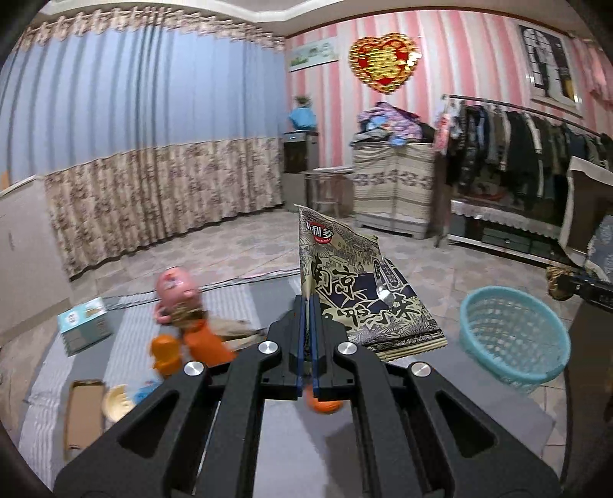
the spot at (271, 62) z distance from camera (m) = 2.5
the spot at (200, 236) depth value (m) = 2.3
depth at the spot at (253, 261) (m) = 1.7
